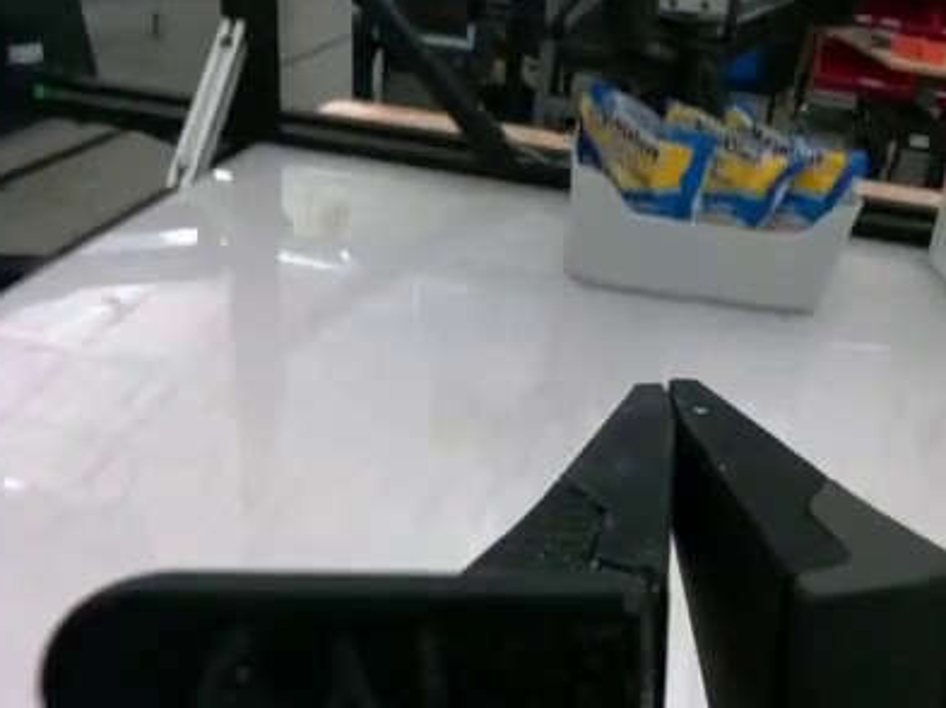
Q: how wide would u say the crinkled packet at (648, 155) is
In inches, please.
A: 2 inches.
